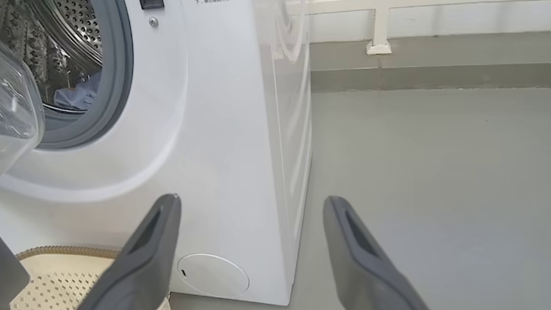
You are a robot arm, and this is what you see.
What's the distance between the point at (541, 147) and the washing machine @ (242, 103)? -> 74.3 centimetres
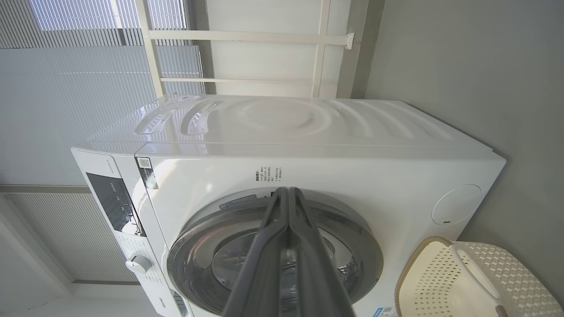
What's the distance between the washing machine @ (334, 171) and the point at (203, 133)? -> 26.3 centimetres
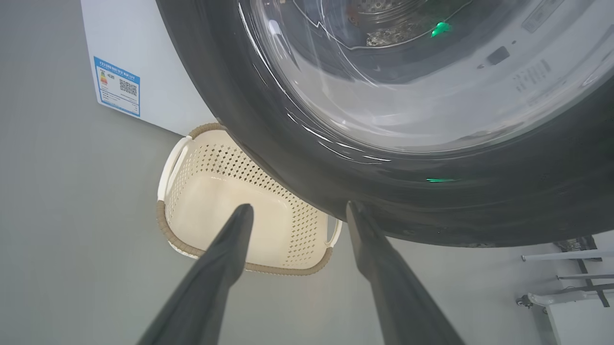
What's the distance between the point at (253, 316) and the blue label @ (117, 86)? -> 44.2 centimetres
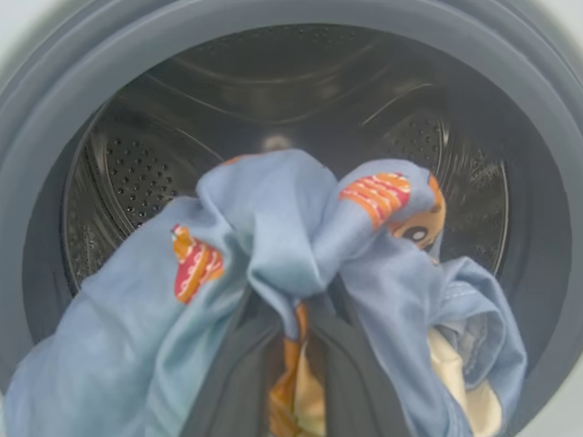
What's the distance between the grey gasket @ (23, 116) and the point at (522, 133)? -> 21.3 centimetres
